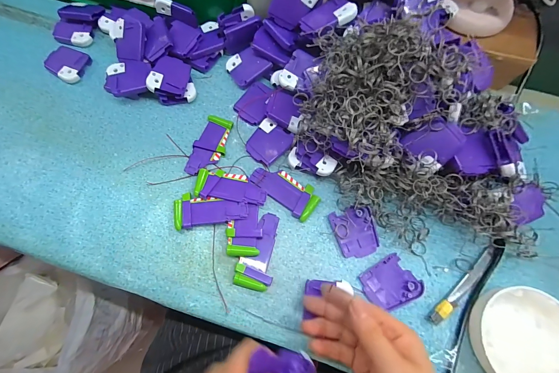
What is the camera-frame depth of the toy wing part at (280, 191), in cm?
35.9
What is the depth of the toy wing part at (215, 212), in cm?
34.9
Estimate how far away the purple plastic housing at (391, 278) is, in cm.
32.4
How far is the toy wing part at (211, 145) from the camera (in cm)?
38.0
